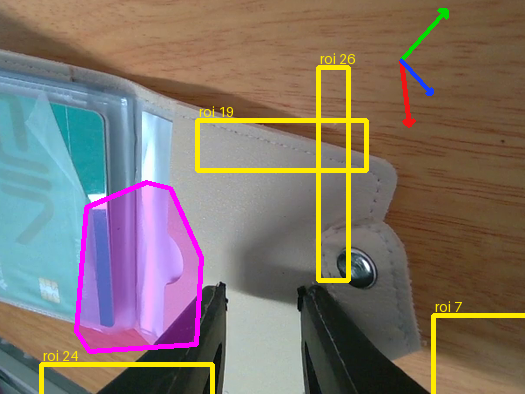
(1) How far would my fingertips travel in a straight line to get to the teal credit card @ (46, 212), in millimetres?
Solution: Roughly 80 millimeters.
